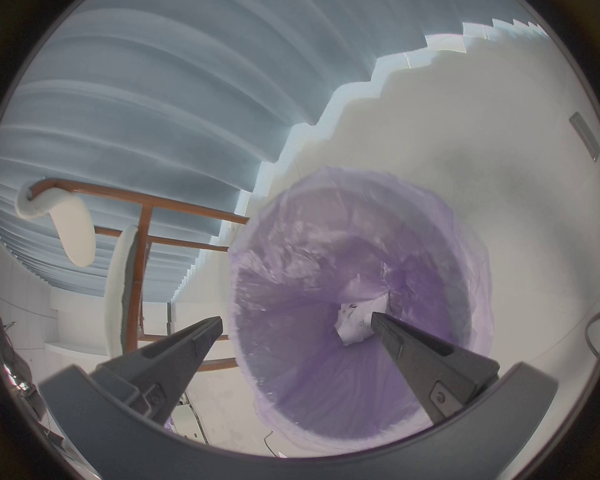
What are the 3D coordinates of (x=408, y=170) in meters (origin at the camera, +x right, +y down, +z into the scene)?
(0.226, -0.147, 0.281)

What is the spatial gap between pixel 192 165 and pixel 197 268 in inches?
40.39

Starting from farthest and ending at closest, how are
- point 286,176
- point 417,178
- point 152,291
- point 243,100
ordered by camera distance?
1. point 152,291
2. point 286,176
3. point 243,100
4. point 417,178

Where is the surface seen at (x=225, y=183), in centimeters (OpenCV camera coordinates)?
(-34.5, -26.6, 68.5)

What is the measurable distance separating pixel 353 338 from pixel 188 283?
5.745 feet

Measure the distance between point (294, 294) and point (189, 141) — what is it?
0.595 meters

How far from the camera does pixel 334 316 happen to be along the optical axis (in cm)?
25.7

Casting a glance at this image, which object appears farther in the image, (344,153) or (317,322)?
(344,153)

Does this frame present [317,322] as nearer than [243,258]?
No

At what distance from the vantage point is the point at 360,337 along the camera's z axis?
0.228 meters

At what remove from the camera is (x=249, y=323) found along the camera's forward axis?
193mm

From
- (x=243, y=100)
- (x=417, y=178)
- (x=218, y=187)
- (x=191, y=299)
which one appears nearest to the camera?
(x=417, y=178)

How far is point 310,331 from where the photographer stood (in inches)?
8.80

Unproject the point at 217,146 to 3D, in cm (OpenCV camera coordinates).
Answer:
(-30.2, -34.7, 50.0)

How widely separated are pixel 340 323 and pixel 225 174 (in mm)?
609

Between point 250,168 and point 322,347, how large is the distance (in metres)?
0.651

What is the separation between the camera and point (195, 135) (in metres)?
0.438

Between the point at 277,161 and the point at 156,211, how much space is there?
0.632 metres

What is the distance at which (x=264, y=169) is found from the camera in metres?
0.644

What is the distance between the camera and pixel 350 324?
239 millimetres

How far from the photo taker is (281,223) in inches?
6.08

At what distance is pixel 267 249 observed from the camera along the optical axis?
0.175m

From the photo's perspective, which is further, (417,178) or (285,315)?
(417,178)
